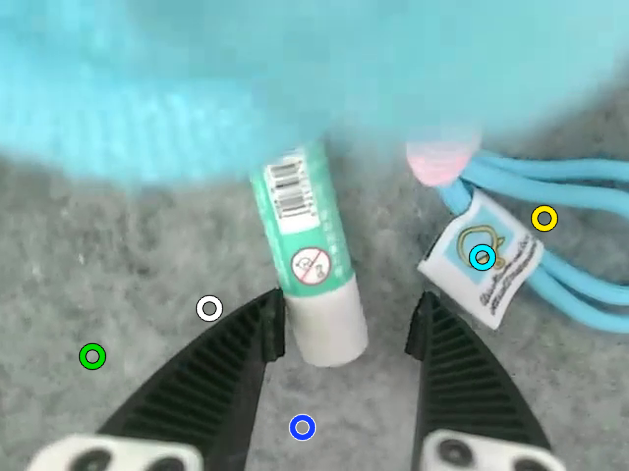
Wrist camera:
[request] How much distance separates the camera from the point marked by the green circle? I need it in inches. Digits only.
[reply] 5.2
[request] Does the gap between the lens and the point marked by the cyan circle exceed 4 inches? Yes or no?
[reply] yes
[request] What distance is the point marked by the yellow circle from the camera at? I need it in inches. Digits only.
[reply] 5.0
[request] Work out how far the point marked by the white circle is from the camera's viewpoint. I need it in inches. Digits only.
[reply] 5.1
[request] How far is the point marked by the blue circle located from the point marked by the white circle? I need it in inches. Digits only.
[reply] 2.0
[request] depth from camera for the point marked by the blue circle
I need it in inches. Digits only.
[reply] 5.7
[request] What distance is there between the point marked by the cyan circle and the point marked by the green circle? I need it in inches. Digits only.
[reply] 4.7
